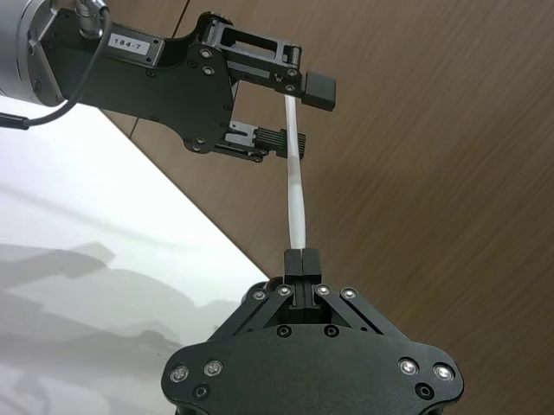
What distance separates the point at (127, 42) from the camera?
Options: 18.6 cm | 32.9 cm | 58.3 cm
18.6 cm
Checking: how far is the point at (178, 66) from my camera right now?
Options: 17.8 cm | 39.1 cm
17.8 cm
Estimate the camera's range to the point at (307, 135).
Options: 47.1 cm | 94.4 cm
47.1 cm
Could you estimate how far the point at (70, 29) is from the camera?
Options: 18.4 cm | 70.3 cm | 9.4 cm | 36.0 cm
18.4 cm
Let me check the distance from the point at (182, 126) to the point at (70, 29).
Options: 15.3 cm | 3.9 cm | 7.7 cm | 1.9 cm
7.7 cm
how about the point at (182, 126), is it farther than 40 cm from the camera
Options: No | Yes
No
